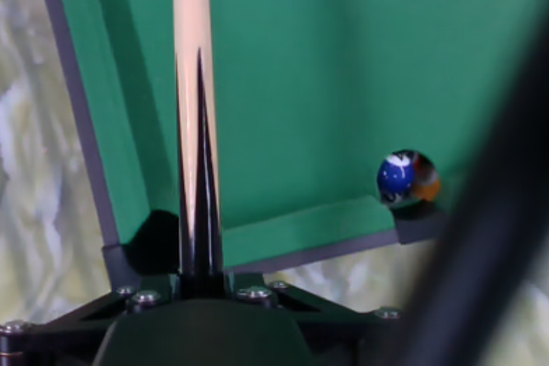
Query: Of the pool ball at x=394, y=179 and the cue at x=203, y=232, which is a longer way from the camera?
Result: the pool ball
